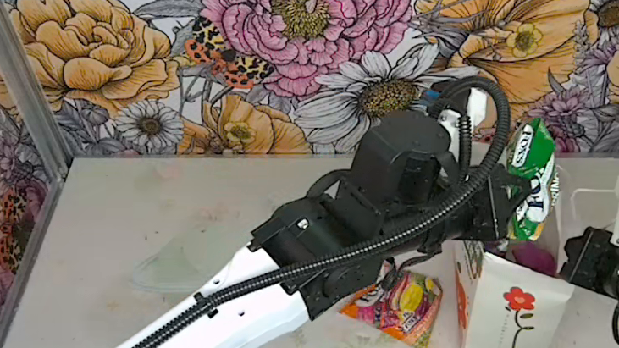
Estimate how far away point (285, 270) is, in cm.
47.3
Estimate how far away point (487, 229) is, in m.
0.566
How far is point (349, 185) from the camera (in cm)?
50.7
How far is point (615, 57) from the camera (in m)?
1.106
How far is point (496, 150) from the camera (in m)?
0.457
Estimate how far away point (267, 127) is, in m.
1.210
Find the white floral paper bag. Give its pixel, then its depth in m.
(508, 311), 0.820 m
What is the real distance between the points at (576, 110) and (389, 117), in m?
0.817
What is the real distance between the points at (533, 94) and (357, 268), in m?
0.808
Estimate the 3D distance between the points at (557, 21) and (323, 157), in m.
0.493
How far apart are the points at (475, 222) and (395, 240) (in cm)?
16.1
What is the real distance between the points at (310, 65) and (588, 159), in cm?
59.3
